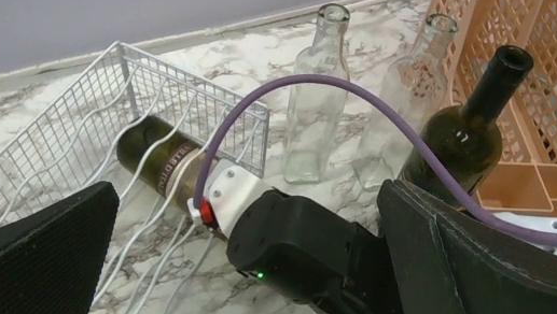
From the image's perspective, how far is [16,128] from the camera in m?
0.63

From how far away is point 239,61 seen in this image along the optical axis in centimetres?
73.7

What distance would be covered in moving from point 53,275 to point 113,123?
1.890 feet

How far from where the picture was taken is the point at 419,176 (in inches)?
17.92

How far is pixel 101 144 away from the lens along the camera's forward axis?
62.7cm

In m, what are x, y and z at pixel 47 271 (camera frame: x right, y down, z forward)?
(-0.051, 0.025, 0.103)

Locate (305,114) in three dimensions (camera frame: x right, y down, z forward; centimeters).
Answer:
(2.9, -4.6, 50.4)

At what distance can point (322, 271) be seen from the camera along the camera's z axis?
0.997ft

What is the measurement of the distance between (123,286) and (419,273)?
0.47 meters

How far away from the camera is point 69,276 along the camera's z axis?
114mm

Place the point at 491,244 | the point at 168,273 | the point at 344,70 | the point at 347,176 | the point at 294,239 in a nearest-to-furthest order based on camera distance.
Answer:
the point at 491,244 < the point at 294,239 < the point at 344,70 < the point at 168,273 < the point at 347,176

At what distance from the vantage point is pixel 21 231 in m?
0.10

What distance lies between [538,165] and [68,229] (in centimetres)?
56.8

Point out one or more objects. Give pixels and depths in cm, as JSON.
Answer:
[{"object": "wine bottle", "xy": [157, 156], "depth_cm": 50.2}]

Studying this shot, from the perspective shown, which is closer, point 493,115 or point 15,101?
point 493,115

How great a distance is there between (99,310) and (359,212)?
0.32 meters

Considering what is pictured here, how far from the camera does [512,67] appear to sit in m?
0.35

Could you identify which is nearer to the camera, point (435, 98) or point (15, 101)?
point (435, 98)
